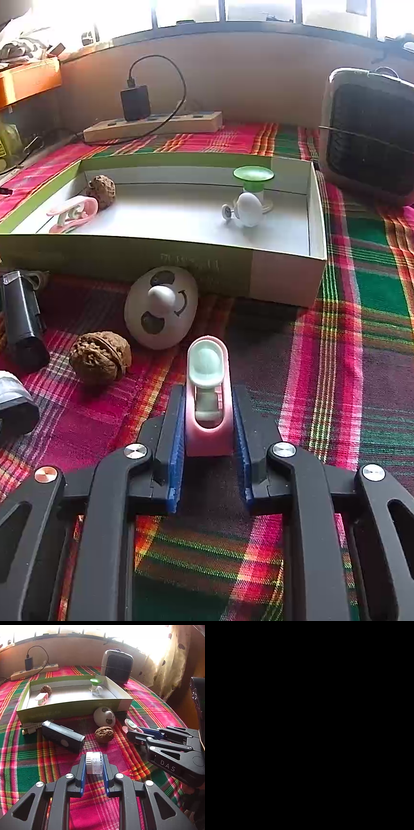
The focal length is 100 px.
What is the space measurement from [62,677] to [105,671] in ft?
0.548

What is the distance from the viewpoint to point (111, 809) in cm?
8.9

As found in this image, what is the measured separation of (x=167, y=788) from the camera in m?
0.119

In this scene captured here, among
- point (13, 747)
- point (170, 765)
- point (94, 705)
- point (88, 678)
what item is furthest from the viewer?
point (88, 678)

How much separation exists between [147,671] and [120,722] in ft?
2.467

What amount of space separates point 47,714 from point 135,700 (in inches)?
10.25

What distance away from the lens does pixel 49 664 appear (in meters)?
0.381

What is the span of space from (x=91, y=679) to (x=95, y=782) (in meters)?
0.261

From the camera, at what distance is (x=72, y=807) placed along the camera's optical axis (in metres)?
0.082

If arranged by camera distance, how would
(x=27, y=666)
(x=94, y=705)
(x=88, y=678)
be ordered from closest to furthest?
(x=94, y=705), (x=88, y=678), (x=27, y=666)

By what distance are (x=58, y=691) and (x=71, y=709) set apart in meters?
0.121

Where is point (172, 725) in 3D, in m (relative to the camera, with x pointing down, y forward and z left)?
(-0.010, 0.262, -0.233)

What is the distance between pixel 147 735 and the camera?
0.454 feet

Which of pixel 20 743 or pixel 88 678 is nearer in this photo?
pixel 20 743

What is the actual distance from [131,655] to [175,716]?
22.08 inches

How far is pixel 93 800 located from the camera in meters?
0.094

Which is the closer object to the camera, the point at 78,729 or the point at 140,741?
the point at 140,741

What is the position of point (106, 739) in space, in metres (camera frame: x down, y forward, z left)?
(0.017, 0.146, -0.006)

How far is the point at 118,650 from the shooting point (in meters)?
0.312

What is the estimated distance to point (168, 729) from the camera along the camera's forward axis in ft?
0.494

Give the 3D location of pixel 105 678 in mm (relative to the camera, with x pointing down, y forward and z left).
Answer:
(-164, 296, -15)

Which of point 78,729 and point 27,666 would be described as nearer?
point 78,729

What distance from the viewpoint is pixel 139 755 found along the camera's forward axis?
158mm
